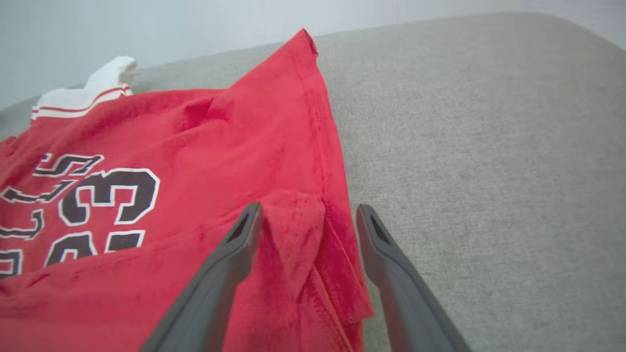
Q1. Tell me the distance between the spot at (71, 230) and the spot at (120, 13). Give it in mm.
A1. 628mm

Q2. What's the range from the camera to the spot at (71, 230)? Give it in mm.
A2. 156mm

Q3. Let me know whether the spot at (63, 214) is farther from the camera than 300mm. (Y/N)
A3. N

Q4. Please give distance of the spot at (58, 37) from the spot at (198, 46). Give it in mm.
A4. 362mm

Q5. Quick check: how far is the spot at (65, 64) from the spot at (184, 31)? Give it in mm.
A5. 372mm

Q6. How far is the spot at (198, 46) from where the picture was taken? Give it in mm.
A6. 588mm

